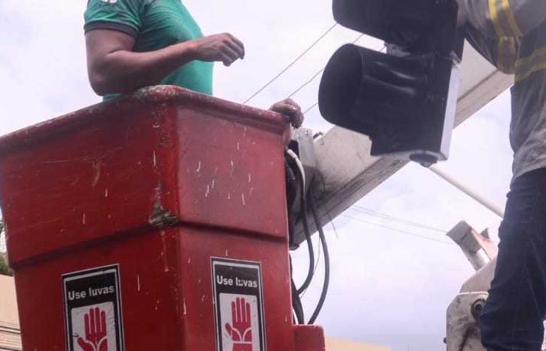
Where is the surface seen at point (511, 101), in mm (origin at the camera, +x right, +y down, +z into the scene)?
(681, -211, 3049)

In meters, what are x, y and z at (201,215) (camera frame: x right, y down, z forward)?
(-0.17, 0.09, 2.59)

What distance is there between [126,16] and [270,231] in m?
0.77

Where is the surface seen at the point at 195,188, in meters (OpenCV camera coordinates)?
(-0.18, 0.03, 2.59)

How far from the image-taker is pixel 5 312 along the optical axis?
75.7 feet

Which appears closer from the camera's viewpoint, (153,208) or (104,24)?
(153,208)

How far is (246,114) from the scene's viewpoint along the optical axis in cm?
276

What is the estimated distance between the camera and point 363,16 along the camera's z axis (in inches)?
125

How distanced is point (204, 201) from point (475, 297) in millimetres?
1610

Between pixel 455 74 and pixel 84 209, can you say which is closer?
pixel 84 209

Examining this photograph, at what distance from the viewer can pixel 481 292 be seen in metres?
3.93

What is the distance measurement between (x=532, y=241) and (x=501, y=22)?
0.57m

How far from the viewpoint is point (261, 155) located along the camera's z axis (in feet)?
9.18

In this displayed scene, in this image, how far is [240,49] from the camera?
2962mm

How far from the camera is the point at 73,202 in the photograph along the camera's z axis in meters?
2.73

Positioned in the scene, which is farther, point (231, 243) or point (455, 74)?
point (455, 74)

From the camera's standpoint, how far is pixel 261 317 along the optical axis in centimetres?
272

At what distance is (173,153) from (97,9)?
0.68 m

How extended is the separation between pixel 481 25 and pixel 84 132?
106 centimetres

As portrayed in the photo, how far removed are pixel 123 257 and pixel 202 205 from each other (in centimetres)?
22

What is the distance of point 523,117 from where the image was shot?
116 inches
